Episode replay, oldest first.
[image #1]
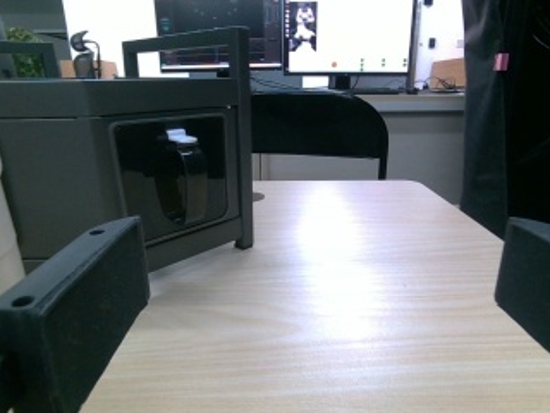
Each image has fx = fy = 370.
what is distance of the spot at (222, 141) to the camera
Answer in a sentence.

I'd say 26.2 cm.

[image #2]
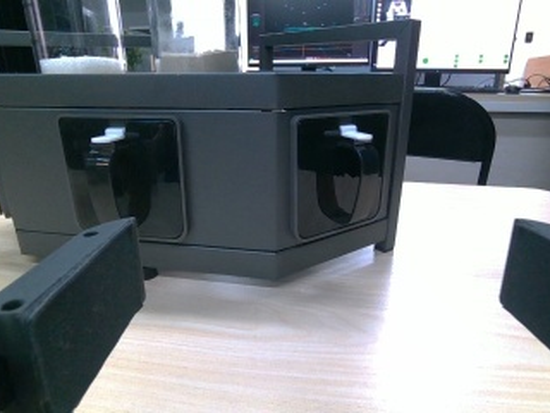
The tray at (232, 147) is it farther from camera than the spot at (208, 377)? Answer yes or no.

Yes

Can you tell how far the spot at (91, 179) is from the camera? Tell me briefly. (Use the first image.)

Roughly 20.1 cm.

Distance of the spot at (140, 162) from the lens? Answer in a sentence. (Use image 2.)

It's about 23.4 cm away.

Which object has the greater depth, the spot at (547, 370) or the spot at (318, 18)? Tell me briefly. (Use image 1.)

Probably the spot at (318, 18).

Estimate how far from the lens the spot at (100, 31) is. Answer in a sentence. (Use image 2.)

The camera is 28.5 cm from the spot at (100, 31).

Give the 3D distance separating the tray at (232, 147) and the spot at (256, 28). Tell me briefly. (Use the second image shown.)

Somewhere around 187.4 cm.

